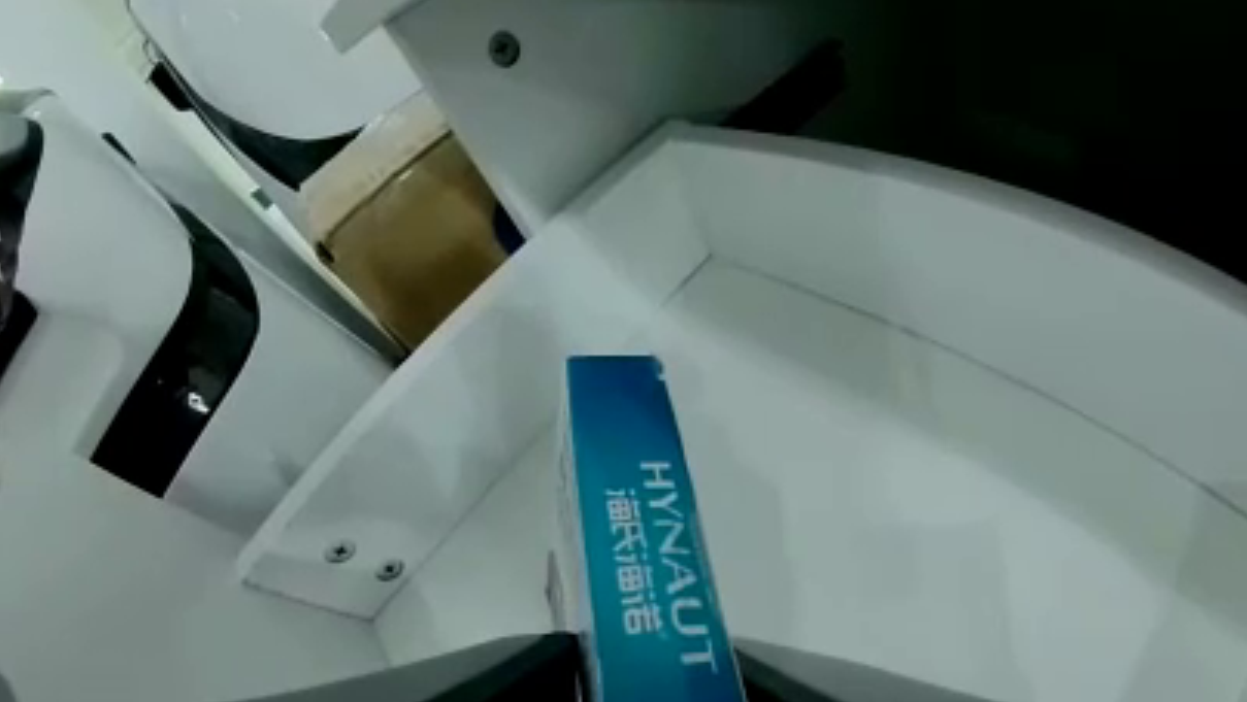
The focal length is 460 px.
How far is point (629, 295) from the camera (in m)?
0.238
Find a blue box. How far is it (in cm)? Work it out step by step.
Location: (654, 610)
Endpoints: (581, 645), (720, 612)
Apparent size = √((720 - 581)² + (645 - 612)²) = 143 px
Physical size ≈ 2.6 cm
Distance = focal length × physical size / apparent size = 460 × 2.6 / 143 = 8.4 cm
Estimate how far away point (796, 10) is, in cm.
24.4
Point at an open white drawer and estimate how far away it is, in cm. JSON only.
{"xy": [1038, 453], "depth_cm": 14.7}
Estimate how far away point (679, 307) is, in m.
0.253
